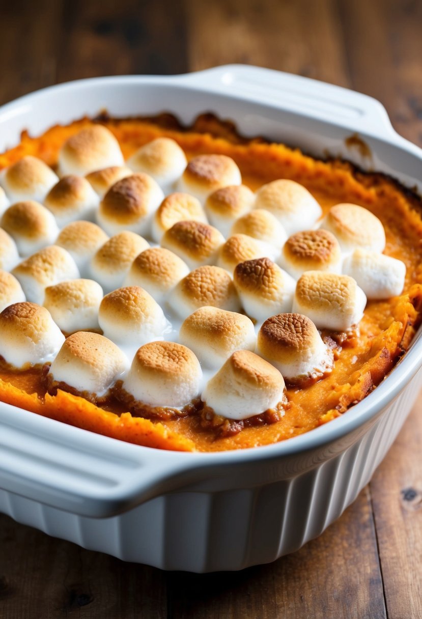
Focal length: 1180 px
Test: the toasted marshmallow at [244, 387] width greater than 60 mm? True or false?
False.
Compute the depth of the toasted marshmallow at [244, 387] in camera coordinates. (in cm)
41.9 cm.
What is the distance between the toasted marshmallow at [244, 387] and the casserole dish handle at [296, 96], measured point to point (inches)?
7.8 in.
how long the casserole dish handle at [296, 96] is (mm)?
102 mm.
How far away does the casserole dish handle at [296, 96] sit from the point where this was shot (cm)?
56.6 cm.
